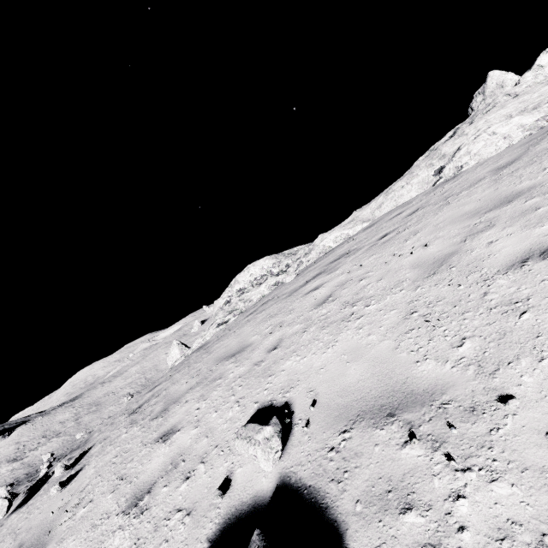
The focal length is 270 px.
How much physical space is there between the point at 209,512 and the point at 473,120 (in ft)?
65.4

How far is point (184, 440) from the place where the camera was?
420 centimetres

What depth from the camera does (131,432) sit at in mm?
5730

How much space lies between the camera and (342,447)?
2.47m

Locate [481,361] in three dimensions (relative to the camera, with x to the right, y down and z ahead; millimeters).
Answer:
(1803, 762, 2379)

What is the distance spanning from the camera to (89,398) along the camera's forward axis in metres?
63.2

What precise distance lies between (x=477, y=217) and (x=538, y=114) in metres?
5.91

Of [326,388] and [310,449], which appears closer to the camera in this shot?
[310,449]

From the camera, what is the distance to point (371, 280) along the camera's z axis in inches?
201

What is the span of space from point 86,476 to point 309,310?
532 cm

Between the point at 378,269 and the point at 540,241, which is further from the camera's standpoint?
the point at 378,269

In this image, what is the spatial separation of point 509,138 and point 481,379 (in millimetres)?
8784

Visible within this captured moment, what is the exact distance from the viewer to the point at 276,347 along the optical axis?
203 inches

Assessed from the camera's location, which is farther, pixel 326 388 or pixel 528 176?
pixel 528 176

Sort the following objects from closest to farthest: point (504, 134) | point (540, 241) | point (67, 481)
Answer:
point (540, 241), point (67, 481), point (504, 134)

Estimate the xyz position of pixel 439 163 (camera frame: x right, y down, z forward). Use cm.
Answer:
(608, -404, 1005)

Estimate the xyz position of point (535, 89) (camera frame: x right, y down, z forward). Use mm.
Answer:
(10233, -7218, 10719)

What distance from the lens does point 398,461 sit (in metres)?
2.09

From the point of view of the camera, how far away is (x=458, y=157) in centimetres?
902

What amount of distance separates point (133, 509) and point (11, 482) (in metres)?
55.8

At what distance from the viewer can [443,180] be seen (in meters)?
9.21

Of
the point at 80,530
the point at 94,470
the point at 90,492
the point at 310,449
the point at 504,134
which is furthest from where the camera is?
the point at 504,134

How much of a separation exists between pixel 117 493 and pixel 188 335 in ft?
237
